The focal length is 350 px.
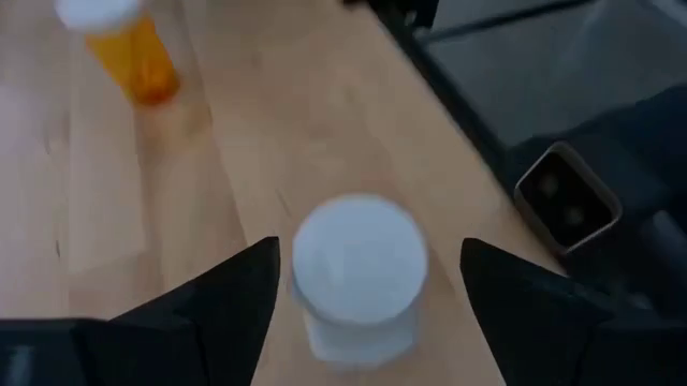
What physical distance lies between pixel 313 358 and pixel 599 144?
0.532 feet

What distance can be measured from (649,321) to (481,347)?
11.9cm

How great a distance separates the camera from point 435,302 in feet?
0.578

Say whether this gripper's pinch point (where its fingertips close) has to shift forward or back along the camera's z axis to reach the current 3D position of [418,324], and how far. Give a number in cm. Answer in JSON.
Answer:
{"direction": "forward", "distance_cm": 6.2}

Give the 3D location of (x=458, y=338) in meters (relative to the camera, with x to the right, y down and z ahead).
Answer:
(0.055, 0.069, 0.168)

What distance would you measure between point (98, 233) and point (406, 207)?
17.7 cm

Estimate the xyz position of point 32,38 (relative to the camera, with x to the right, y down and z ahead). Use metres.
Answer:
(-0.262, -0.132, 0.288)

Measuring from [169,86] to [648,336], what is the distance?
276 millimetres

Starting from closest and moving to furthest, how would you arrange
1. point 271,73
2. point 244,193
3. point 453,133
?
point 244,193 < point 453,133 < point 271,73

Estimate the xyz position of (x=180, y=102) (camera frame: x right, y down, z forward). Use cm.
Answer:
(-11.8, -6.7, 24.8)

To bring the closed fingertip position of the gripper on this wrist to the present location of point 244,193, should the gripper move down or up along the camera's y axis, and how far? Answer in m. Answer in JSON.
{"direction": "up", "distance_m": 0.021}

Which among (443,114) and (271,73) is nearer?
(443,114)

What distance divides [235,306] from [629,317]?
0.073 m

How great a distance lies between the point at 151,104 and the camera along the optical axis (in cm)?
24.7

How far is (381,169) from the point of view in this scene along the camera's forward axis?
21.7 cm

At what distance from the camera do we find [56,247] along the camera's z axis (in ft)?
0.628

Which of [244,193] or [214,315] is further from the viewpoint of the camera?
[244,193]

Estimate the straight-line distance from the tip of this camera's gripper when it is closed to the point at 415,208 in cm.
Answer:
9.9

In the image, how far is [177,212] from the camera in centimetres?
20.2

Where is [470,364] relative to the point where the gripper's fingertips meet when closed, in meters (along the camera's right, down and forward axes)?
(0.049, 0.060, 0.053)

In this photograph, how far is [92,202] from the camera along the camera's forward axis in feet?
0.677

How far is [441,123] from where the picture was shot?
23.7cm

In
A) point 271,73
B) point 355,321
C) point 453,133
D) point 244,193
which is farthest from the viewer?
point 271,73

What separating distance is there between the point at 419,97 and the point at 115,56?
20.0cm

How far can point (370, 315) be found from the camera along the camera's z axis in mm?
93

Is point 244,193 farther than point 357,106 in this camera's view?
No

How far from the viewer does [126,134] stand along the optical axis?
0.764 feet
